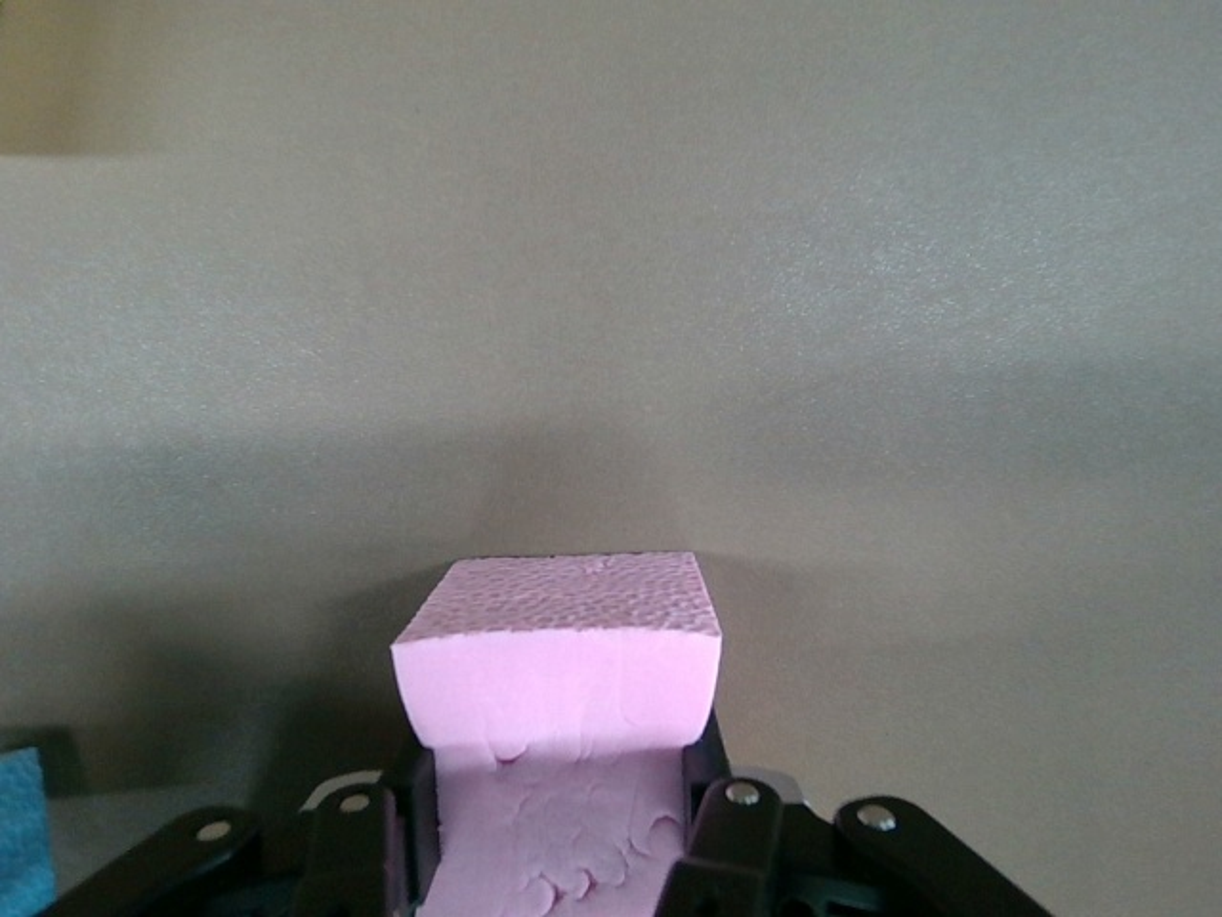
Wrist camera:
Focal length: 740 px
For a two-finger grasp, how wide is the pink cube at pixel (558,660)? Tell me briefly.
The pink cube at pixel (558,660) has a width of 5.8 centimetres.
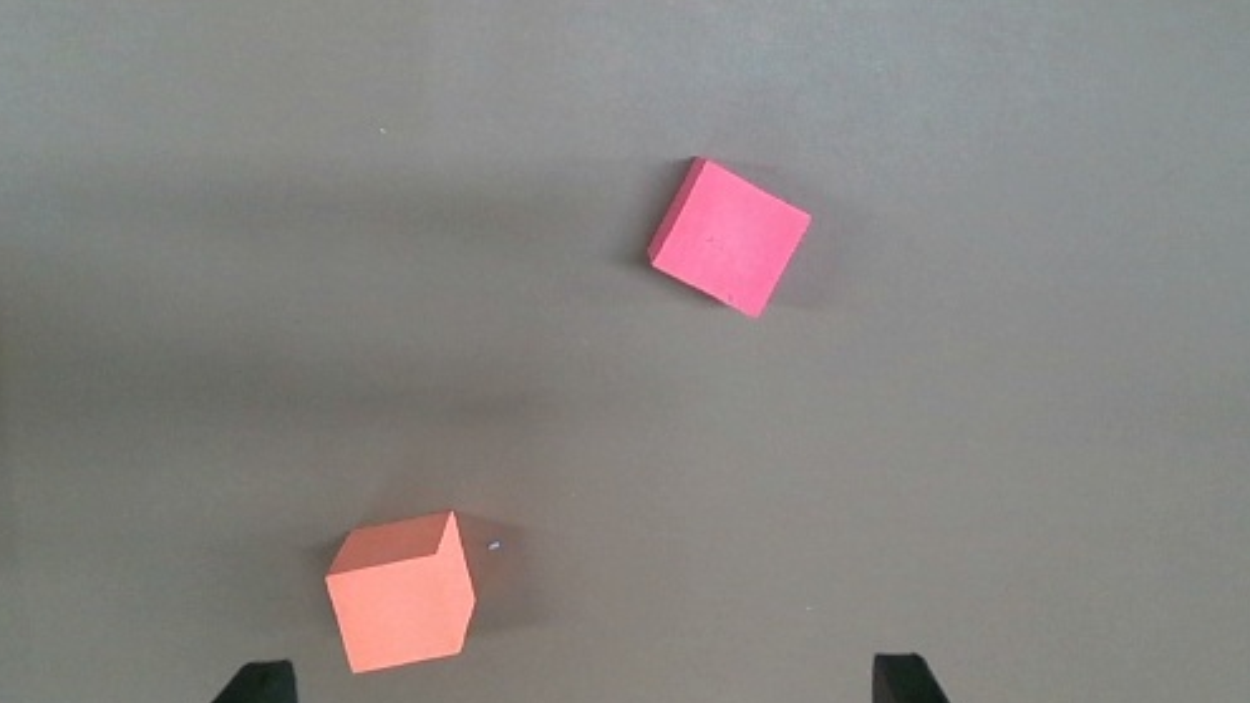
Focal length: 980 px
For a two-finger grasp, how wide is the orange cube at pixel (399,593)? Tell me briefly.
The orange cube at pixel (399,593) has a width of 8.3 centimetres.
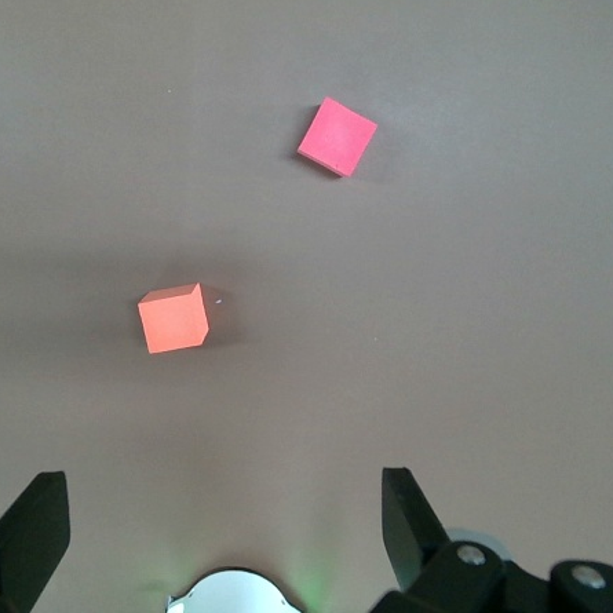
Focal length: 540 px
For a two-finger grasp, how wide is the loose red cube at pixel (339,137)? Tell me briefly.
The loose red cube at pixel (339,137) has a width of 6.4 centimetres.
